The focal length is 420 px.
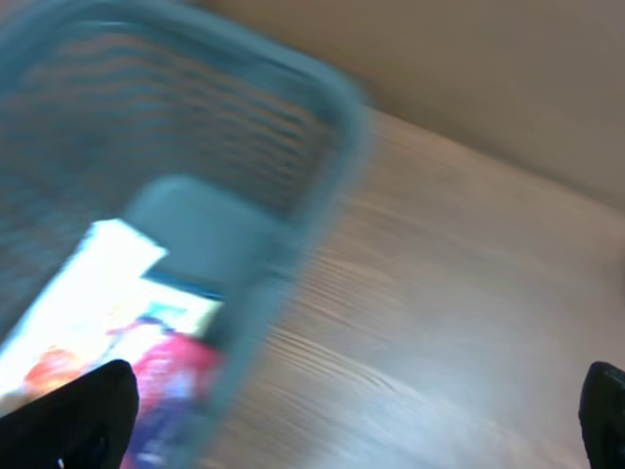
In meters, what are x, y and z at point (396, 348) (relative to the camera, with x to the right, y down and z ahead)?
(0.107, 0.145, 0.530)

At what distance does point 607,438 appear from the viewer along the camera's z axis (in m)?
0.069

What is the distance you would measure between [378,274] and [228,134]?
0.860 feet

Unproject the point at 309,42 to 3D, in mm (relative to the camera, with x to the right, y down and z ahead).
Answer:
(-4, -293, 648)

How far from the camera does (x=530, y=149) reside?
0.609 m

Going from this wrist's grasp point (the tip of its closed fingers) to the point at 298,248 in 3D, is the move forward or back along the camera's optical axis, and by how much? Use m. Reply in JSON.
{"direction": "forward", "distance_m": 0.204}

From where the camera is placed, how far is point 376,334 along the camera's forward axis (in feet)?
1.761

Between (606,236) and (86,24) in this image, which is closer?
(86,24)

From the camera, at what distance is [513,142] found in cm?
61.6

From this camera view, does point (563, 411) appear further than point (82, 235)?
No

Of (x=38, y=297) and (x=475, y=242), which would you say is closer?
(x=38, y=297)

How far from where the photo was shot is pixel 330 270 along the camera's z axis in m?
0.570

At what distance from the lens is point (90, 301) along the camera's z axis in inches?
18.96

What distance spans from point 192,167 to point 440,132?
1.264 feet

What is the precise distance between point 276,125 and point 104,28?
16.3cm

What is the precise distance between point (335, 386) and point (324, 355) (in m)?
0.039

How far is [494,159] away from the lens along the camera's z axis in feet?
2.132

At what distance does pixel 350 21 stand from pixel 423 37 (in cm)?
10.6

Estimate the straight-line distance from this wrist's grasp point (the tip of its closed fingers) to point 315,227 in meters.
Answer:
0.209

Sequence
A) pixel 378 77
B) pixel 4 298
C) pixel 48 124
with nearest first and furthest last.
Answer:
pixel 48 124 < pixel 4 298 < pixel 378 77

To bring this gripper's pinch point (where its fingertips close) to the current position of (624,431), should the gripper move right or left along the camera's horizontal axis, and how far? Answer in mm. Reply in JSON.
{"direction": "right", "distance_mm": 43}

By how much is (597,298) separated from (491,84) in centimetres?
33.6

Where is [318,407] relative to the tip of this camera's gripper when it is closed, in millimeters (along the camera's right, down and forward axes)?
(0, 170, 406)

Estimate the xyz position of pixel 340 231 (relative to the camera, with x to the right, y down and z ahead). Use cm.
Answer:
(4.0, -0.5, 59.4)

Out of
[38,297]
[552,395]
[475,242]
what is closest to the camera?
[38,297]

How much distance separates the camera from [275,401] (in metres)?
0.502

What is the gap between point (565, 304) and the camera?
0.556 m
